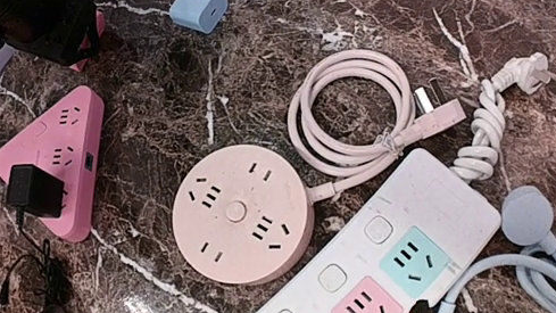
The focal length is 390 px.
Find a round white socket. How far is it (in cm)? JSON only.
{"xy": [242, 208], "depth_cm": 26.6}
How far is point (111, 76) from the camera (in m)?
0.40
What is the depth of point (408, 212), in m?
0.23
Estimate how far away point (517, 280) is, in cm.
20.5
